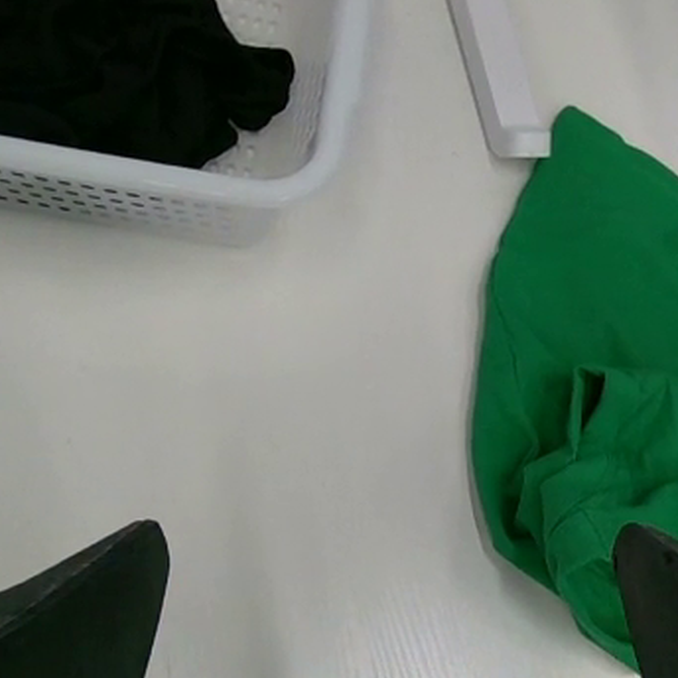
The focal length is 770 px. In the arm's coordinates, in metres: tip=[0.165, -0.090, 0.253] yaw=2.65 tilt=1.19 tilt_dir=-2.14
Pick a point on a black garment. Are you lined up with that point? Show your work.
Black garment: at (121, 62)
Where the gripper would land if lowered vertically: (304, 637)
Gap right in the picture ≈ -0.111 m
Gap up in the picture ≈ 0.277 m
Picture right, in the arm's axes = (cos(yaw), sin(yaw)) = (cos(2.65), sin(2.65)) = (-0.882, 0.472)
Picture up, in the arm's axes = (-sin(yaw), cos(yaw)) = (-0.472, -0.882)
Move = gap right × picture right + gap up × picture up = -0.111 × (-0.882, 0.472) + 0.277 × (-0.472, -0.882) = (-0.033, -0.297) m
Goal = tip + move = (0.165, -0.090) + (-0.033, -0.297) = (0.132, -0.387) m
Length of the move = √((-0.033)² + (-0.297)²) = 0.299 m
Lined up (within 0.02 m)? 0.299 ≥ 0.02, so no
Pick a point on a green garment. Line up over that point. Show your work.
Green garment: at (673, 387)
Where the gripper would land if lowered vertically: (304, 637)
Gap right in the picture ≈ 0.192 m
Gap up in the picture ≈ 0.136 m
Picture right, in the arm's axes = (cos(yaw), sin(yaw)) = (cos(2.65), sin(2.65)) = (-0.882, 0.472)
Picture up, in the arm's axes = (-sin(yaw), cos(yaw)) = (-0.472, -0.882)
Move = gap right × picture right + gap up × picture up = 0.192 × (-0.882, 0.472) + 0.136 × (-0.472, -0.882) = (-0.234, -0.029) m
Goal = tip + move = (0.165, -0.090) + (-0.234, -0.029) = (-0.069, -0.119) m
Length of the move = √((-0.234)² + (-0.029)²) = 0.236 m
Lined up before the move (within 0.02 m)? 0.236 ≥ 0.02, so no
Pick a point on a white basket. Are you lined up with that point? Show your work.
White basket: at (310, 12)
Where the gripper would land if lowered vertically: (304, 637)
Gap right in the picture ≈ -0.018 m
Gap up in the picture ≈ 0.344 m
Picture right, in the arm's axes = (cos(yaw), sin(yaw)) = (cos(2.65), sin(2.65)) = (-0.882, 0.472)
Picture up, in the arm's axes = (-sin(yaw), cos(yaw)) = (-0.472, -0.882)
Move = gap right × picture right + gap up × picture up = -0.018 × (-0.882, 0.472) + 0.344 × (-0.472, -0.882) = (-0.146, -0.312) m
Goal = tip + move = (0.165, -0.090) + (-0.146, -0.312) = (0.019, -0.402) m
Length of the move = √((-0.146)² + (-0.312)²) = 0.344 m
Lined up (within 0.02 m)? 0.344 ≥ 0.02, so no
